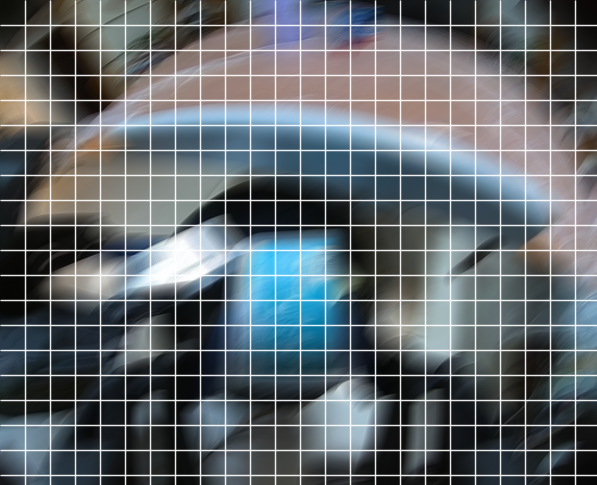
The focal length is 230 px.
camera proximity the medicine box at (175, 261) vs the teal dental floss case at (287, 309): the teal dental floss case
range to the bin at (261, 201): 24.1 centimetres
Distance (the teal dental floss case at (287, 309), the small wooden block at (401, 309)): 39.5 centimetres
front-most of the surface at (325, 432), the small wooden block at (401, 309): the small wooden block at (401, 309)
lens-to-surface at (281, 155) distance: 10.0 centimetres
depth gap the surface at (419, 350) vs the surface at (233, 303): 57.1 centimetres
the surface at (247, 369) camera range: 8.8 centimetres
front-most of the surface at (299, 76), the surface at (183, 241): the surface at (299, 76)
